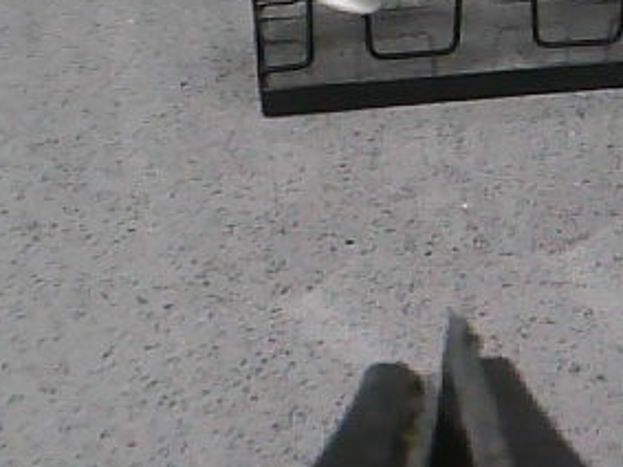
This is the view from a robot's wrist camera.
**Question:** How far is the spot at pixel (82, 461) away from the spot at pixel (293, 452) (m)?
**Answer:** 0.064 m

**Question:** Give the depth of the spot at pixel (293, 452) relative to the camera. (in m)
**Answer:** 0.342 m

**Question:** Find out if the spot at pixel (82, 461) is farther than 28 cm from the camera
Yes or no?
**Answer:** yes

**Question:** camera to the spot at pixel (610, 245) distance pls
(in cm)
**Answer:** 41.4 cm

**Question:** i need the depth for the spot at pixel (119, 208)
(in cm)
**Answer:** 45.8 cm

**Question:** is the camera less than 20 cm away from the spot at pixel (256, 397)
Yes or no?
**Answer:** no

